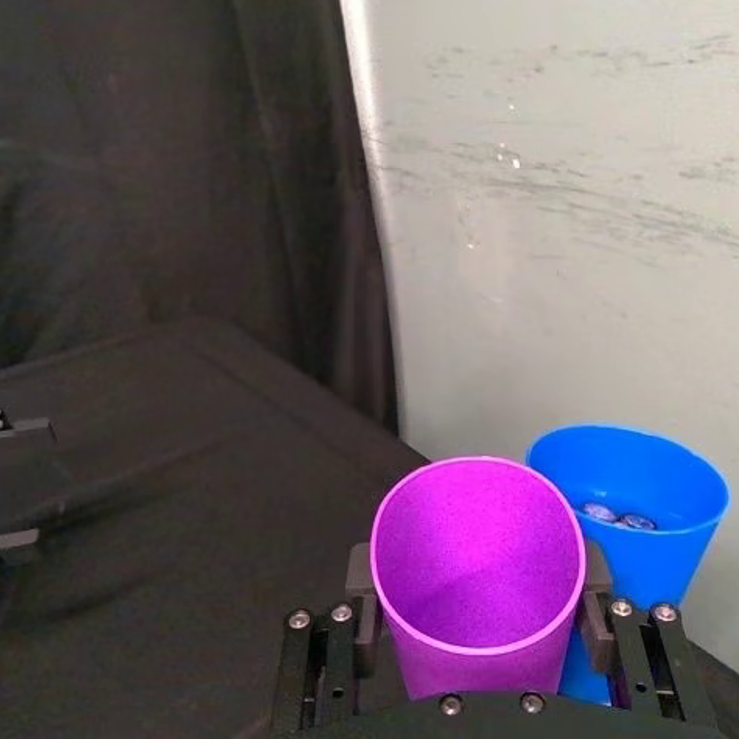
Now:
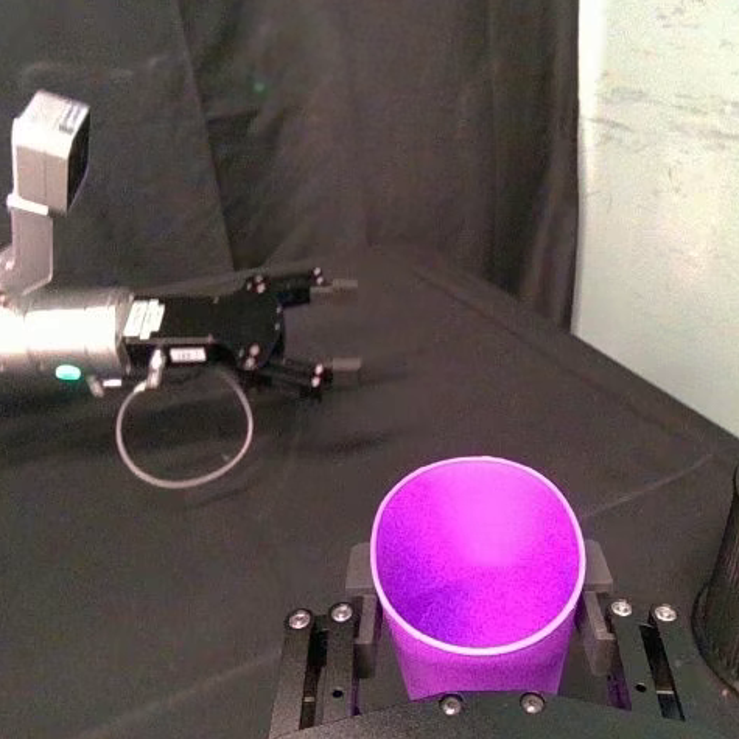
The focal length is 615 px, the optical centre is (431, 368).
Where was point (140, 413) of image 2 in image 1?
out of view
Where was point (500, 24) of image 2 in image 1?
[265, 77]
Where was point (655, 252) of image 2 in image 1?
[460, 299]
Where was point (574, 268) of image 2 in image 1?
[389, 318]
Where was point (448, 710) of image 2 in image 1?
on the gripper
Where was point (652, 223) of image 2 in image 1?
[453, 270]
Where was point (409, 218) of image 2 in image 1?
[196, 289]
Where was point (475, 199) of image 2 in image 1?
[268, 261]
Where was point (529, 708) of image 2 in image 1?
on the gripper
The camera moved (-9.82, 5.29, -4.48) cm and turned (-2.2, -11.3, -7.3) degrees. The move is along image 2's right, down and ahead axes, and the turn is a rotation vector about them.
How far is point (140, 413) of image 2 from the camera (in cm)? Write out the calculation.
In image 1: out of view, so can't triangulate
Estimated depth ≈ 51.8 cm
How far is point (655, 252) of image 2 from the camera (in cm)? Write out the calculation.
In image 1: (460, 299)
Lens distortion: small
Without the rotation = (460, 299) rotated by (2.2, 11.3, 7.3) degrees = (595, 285)
Parallax in x = 595 − 655 = -60 px
Pixels from centre = 595 − 431 = 164 px
Depth = (focal length × move right − pixels from centre × move ahead) / parallax = (615 × (-9.82) − 164 × (-4.48)) / (-60) = (-6039.3 − (-734.72)) / (-60) = -5304.58 / (-60) = 88.4 cm
